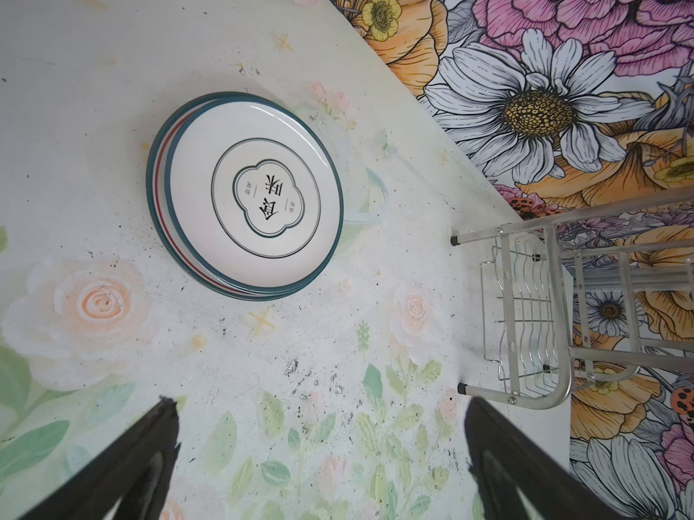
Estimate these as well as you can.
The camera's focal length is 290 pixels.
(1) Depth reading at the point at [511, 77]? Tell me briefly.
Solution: Around 455 millimetres.
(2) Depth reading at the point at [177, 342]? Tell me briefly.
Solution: Maybe 255 millimetres.
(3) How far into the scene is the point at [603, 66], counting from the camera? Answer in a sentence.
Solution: It's 415 millimetres away.
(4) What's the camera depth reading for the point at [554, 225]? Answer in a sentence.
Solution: The camera is 410 millimetres from the point at [554, 225].
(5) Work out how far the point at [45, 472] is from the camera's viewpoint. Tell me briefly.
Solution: Close to 197 millimetres.
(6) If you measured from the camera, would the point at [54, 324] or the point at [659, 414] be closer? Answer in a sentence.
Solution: That would be the point at [54, 324].
